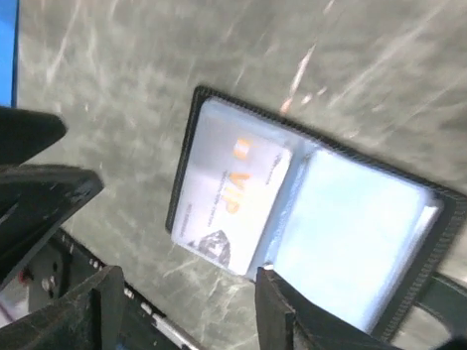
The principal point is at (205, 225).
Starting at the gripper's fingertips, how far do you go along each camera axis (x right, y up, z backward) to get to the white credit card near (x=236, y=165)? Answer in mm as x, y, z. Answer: (24, 53, -96)
